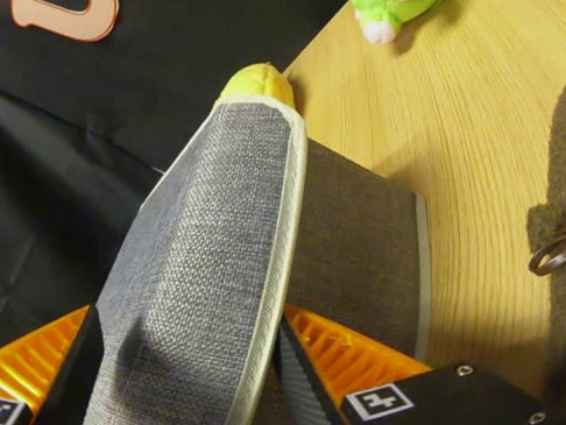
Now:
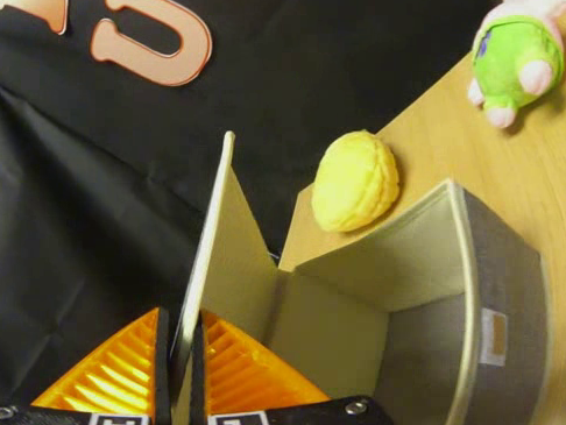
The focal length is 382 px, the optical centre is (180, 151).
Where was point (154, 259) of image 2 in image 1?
[100, 211]
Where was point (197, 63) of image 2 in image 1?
[109, 15]
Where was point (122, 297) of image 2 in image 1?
[65, 255]
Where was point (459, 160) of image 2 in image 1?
[351, 85]
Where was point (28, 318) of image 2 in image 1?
out of view
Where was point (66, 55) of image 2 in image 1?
out of view
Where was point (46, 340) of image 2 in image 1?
[4, 301]
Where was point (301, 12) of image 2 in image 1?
out of view
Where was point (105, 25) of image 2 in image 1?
out of view
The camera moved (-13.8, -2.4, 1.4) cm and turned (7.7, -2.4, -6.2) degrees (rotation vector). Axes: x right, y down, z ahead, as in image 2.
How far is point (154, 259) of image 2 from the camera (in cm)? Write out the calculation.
In image 1: (100, 211)
Lens distortion: too large to triangulate
Estimated depth ~ 98.6 cm
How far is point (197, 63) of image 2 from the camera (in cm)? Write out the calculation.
In image 1: (109, 15)
Lens distortion: too large to triangulate
Estimated depth ~ 83.3 cm
